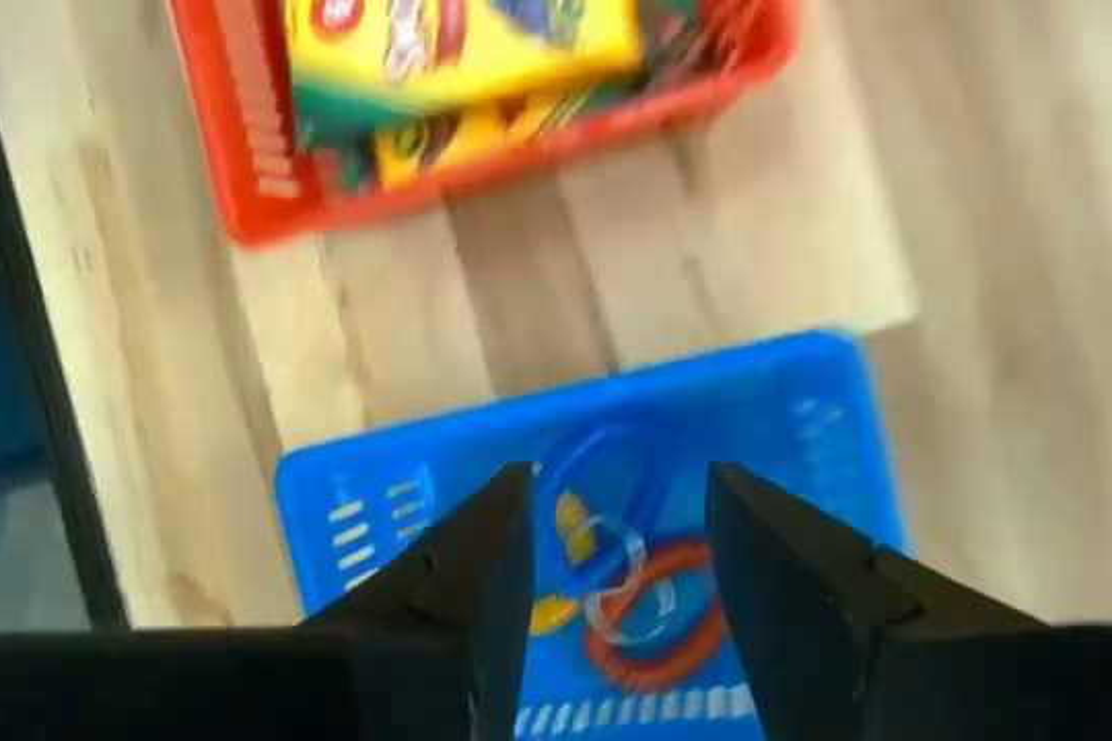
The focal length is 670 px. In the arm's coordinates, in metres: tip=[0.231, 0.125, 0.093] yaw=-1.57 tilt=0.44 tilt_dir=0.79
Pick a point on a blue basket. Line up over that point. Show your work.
Blue basket: at (758, 404)
Where the gripper would land: (710, 415)
Gap right in the image ≈ 0.014 m
Gap up in the image ≈ 0.004 m
Image right, in the arm's axes = (cos(yaw), sin(yaw)) = (cos(-1.57), sin(-1.57)) = (0.001, -1.000)
Image up, in the arm's axes = (-sin(yaw), cos(yaw)) = (1.000, 0.001)
Move = gap right × image right + gap up × image up = 0.014 × (0.001, -1.000) + 0.004 × (1.000, 0.001) = (0.004, -0.014) m
Goal = tip + move = (0.231, 0.125) + (0.004, -0.014) = (0.235, 0.111) m
Distance to move = √(0.004² + (-0.014)²) = 0.015 m
Already lined up (within 0.02 m)? 0.015 < 0.02, so yes
